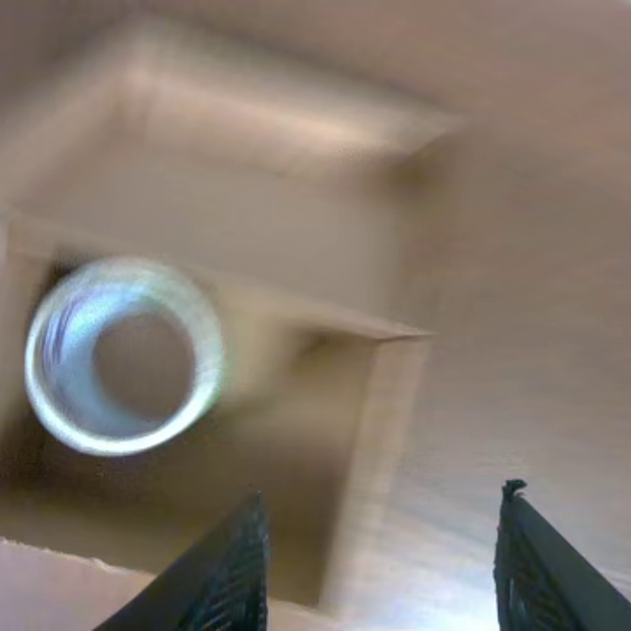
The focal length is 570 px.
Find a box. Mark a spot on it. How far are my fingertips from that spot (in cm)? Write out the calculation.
Where the fingertips would meet: pixel (382, 522), depth ≈ 9.5 cm
Box: pixel (204, 156), depth ≈ 37.7 cm
Forward = object depth − fingertip depth = 37.7 − 9.5 = 28.2 cm
Right of the fingertips ≈ -11.9 cm
Down from the fingertips ≈ -13.9 cm
Distance = √(forward² + right² + down²) = √(28.2² + (-11.9)² + (-13.9)²) = 33.6 cm
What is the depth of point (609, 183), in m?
0.40
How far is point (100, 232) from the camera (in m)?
0.29
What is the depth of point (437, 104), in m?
0.40
